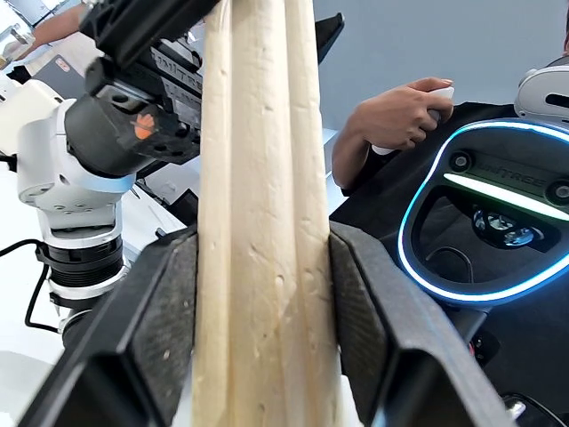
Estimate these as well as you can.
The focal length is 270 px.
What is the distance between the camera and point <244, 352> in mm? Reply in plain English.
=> In this image, the depth of point <244, 352> is roughly 72 mm.
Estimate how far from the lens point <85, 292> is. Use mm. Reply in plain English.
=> The camera is separated from point <85, 292> by 240 mm.
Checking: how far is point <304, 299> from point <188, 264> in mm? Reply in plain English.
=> Measured in 3D, the distance from point <304, 299> to point <188, 264> is 33 mm.
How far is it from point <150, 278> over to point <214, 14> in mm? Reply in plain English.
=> The estimated distance from point <214, 14> to point <150, 278> is 95 mm.
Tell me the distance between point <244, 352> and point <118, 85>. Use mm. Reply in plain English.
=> The actual distance between point <244, 352> and point <118, 85> is close to 122 mm.
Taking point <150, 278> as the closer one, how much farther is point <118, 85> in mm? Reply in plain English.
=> Depth-wise, point <118, 85> exceeds point <150, 278> by 58 mm.
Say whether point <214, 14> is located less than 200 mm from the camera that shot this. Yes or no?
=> Yes.
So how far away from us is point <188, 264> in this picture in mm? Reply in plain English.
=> The distance from the camera to point <188, 264> comes out to 72 mm.
